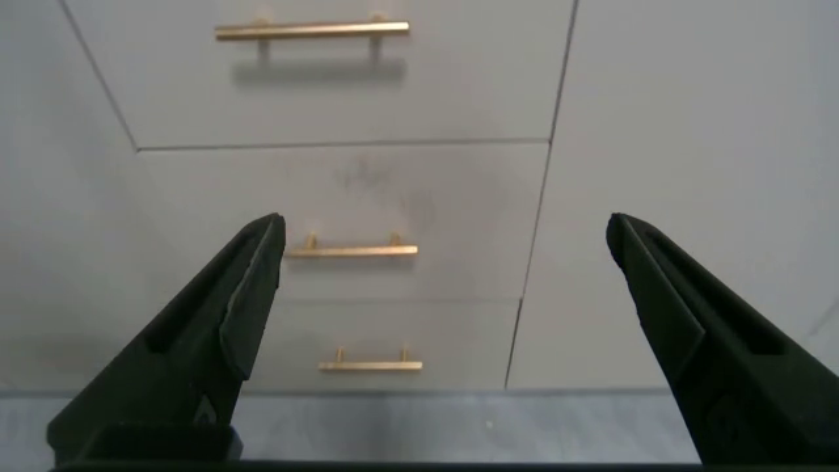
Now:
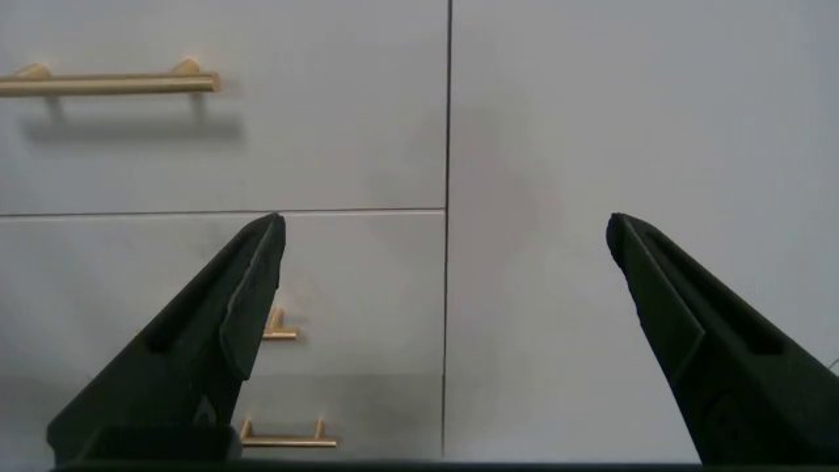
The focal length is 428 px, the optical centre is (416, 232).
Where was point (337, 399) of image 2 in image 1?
[421, 327]
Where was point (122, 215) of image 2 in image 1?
[288, 147]
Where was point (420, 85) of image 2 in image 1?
[546, 32]
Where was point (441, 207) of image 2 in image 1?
[546, 139]
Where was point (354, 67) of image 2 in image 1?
[500, 17]
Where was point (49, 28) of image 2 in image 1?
out of view
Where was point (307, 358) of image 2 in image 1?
[405, 284]
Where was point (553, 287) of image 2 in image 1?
hidden
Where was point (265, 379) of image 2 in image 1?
[364, 308]
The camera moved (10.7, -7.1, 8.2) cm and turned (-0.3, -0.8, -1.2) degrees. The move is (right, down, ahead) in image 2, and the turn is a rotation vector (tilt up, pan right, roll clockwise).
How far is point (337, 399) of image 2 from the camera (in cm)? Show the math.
Match in image 1: (421, 327)
Lens distortion: small
Without the rotation = (421, 327) rotated by (0.3, 0.8, 1.2) degrees = (425, 325)
Shift in x = 425 − 337 = 88 px
Pixels from centre = 425 − 416 = 9 px
Depth = (focal length × move right − pixels from centre × move ahead) / shift = (428 × 10.7 − 9 × 8.2) / 88 = (4579.6 − 73.8) / 88 = 4505.8 / 88 = 51.2 cm
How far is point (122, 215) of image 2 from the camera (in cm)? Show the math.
Match in image 1: (288, 147)
Lens distortion: small
Without the rotation = (288, 147) rotated by (0.3, 0.8, 1.2) degrees = (296, 142)
Shift in x = 296 − 122 = 174 px
Pixels from centre = 296 − 416 = -120 px
Depth = (focal length × move right − pixels from centre × move ahead) / shift = (428 × 10.7 − (-120) × 8.2) / 174 = (4579.6 − (-984)) / 174 = 5563.6 / 174 = 32.0 cm
